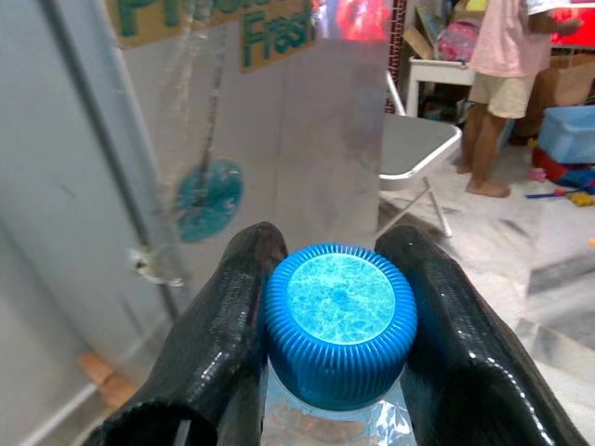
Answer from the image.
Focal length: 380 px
Checking: how far is the spot at pixel column 282, row 21 from my camera right now, in inches?
12.8
How far back from the spot at pixel column 212, row 63 is the spot at pixel column 203, row 227 along the optical axis, in inches?
1.6
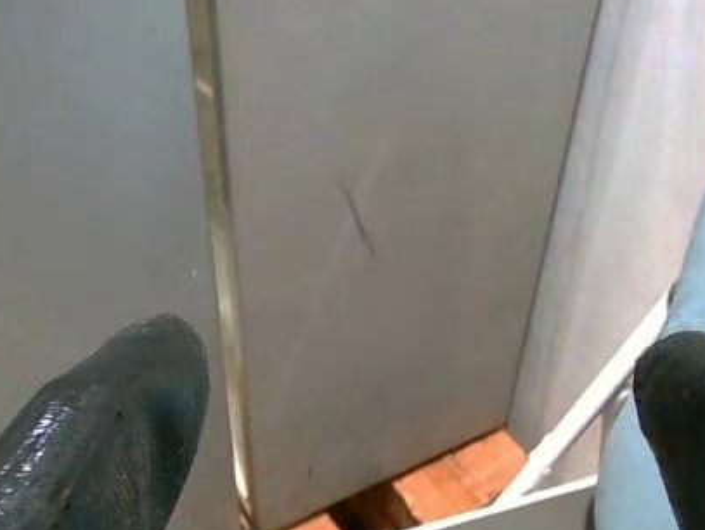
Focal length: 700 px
Checking: how far is the spot at pixel column 641, row 200 from my camera right now, in inches?
30.0
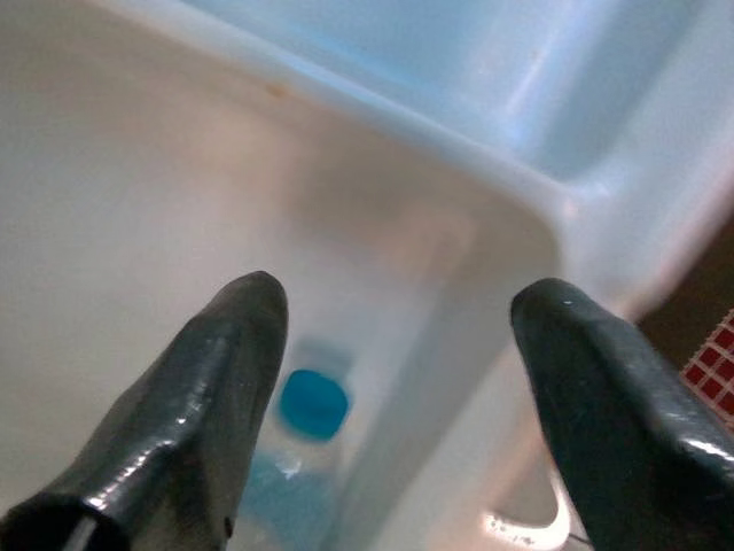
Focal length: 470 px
Checking: how far is the spot at pixel column 623, row 362 from my camera right now, in inches?
2.6
